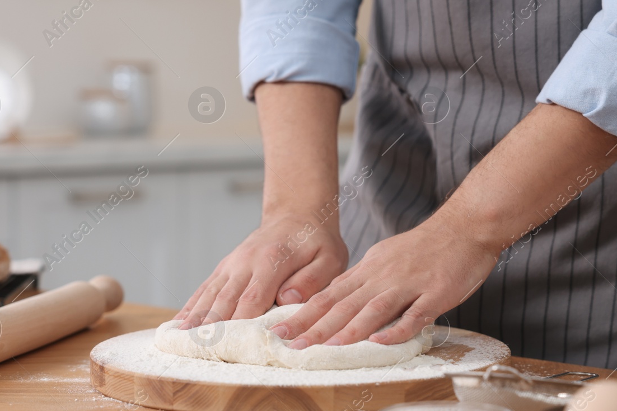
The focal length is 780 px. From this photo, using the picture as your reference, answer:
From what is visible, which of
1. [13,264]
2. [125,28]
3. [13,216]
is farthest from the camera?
[125,28]

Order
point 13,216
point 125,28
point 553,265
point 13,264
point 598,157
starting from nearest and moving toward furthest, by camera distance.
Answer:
point 598,157 → point 553,265 → point 13,264 → point 13,216 → point 125,28

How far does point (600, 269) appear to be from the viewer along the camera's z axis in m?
0.95

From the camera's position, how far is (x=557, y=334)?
0.98 m

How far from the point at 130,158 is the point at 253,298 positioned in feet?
5.09

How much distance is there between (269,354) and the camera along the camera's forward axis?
72 cm

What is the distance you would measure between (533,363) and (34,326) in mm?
528

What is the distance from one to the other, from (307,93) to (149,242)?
4.74 ft

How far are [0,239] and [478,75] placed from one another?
1584 millimetres

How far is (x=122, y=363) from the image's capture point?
0.72 metres

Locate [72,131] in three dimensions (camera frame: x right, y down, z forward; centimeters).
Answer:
(-85, -27, 282)

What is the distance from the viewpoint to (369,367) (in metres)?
0.72

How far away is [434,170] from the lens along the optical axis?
1088 millimetres

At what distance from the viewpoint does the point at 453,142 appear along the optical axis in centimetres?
103

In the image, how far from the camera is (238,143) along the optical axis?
2.48 meters

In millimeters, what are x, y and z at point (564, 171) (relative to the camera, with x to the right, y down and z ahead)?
(254, -33, 773)

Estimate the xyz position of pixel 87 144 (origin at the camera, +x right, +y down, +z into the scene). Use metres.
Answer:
(-0.71, -0.20, 2.52)

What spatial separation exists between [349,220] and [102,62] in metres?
1.97

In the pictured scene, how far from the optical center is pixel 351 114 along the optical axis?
3.35 metres

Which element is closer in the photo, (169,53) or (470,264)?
(470,264)

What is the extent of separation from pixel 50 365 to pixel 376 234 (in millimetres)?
513

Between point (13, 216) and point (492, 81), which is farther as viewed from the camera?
point (13, 216)
